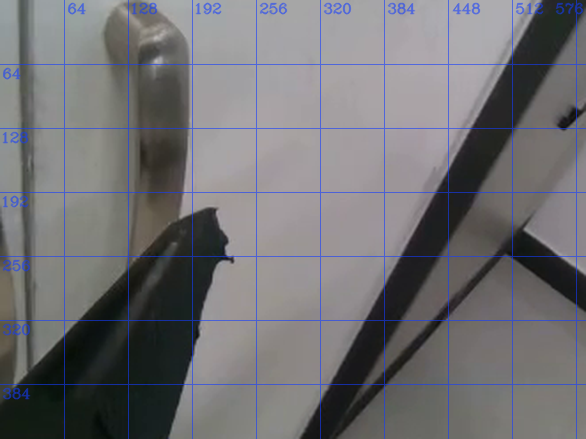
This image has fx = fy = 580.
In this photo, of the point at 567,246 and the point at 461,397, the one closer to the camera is the point at 461,397.
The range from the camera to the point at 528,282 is 122 cm.
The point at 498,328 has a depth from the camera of 108 cm.
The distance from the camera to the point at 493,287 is 116 cm.
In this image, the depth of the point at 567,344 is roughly 111 cm.
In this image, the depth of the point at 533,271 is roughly 122 cm.
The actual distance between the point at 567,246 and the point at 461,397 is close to 42 cm.
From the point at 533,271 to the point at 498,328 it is 22 cm.
